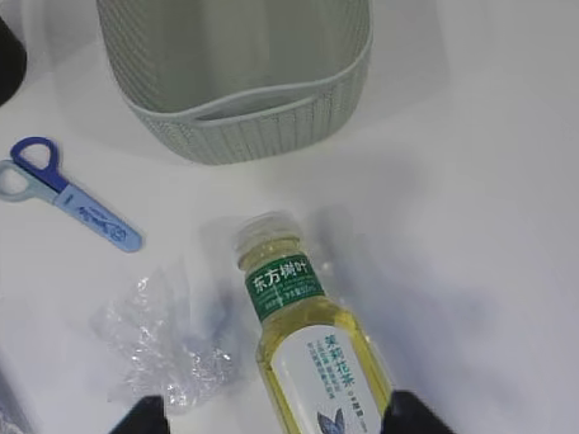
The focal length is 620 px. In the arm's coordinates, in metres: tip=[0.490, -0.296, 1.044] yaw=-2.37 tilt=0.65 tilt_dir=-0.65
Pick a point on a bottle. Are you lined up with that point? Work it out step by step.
Bottle: at (319, 395)
Where the gripper would land if lowered straight down: (310, 415)
Offset right in the picture: about 0.005 m
Offset up in the picture: about 0.011 m
Picture right, in the arm's axes = (cos(yaw), sin(yaw)) = (cos(-2.37), sin(-2.37)) = (-0.717, -0.697)
Picture up, in the arm's axes = (-sin(yaw), cos(yaw)) = (0.697, -0.717)
Move = offset right * picture right + offset up * picture up = 0.005 * (-0.717, -0.697) + 0.011 * (0.697, -0.717) = (0.004, -0.011) m
Target = tip + move = (0.490, -0.296) + (0.004, -0.011) = (0.494, -0.307) m
Distance to move = sqrt(0.004^2 + (-0.011)^2) = 0.012 m
Lined up (within 0.02 m)? 0.012 < 0.02, so yes
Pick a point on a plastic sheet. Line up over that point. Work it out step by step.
Plastic sheet: at (154, 344)
Where the gripper would land if lowered straight down: (310, 415)
Offset right in the picture: about -0.101 m
Offset up in the picture: about 0.047 m
Picture right, in the arm's axes = (cos(yaw), sin(yaw)) = (cos(-2.37), sin(-2.37)) = (-0.717, -0.697)
Picture up, in the arm's axes = (-sin(yaw), cos(yaw)) = (0.697, -0.717)
Move = offset right * picture right + offset up * picture up = -0.101 * (-0.717, -0.697) + 0.047 * (0.697, -0.717) = (0.105, 0.037) m
Target = tip + move = (0.490, -0.296) + (0.105, 0.037) = (0.595, -0.259) m
Distance to move = sqrt(0.105^2 + 0.037^2) = 0.111 m
Lined up already (within 0.02 m)? 0.111 >= 0.02, so no
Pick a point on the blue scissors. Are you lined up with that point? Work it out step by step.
Blue scissors: at (65, 196)
Where the gripper would land if lowered straight down: (310, 415)
Offset right in the picture: about -0.166 m
Offset up in the picture: about 0.150 m
Picture right, in the arm's axes = (cos(yaw), sin(yaw)) = (cos(-2.37), sin(-2.37)) = (-0.717, -0.697)
Picture up, in the arm's axes = (-sin(yaw), cos(yaw)) = (0.697, -0.717)
Move = offset right * picture right + offset up * picture up = -0.166 * (-0.717, -0.697) + 0.150 * (0.697, -0.717) = (0.224, 0.008) m
Target = tip + move = (0.490, -0.296) + (0.224, 0.008) = (0.714, -0.288) m
Distance to move = sqrt(0.224^2 + 0.008^2) = 0.224 m
Lined up (within 0.02 m)? 0.224 >= 0.02, so no
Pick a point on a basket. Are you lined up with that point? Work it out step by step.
Basket: at (238, 76)
Where the gripper would land if lowered straight down: (310, 415)
Offset right in the picture: about -0.048 m
Offset up in the picture: about 0.236 m
Picture right, in the arm's axes = (cos(yaw), sin(yaw)) = (cos(-2.37), sin(-2.37)) = (-0.717, -0.697)
Picture up, in the arm's axes = (-sin(yaw), cos(yaw)) = (0.697, -0.717)
Move = offset right * picture right + offset up * picture up = -0.048 * (-0.717, -0.697) + 0.236 * (0.697, -0.717) = (0.199, -0.136) m
Target = tip + move = (0.490, -0.296) + (0.199, -0.136) = (0.689, -0.432) m
Distance to move = sqrt(0.199^2 + (-0.136)^2) = 0.241 m
Lined up (within 0.02 m)? 0.241 >= 0.02, so no
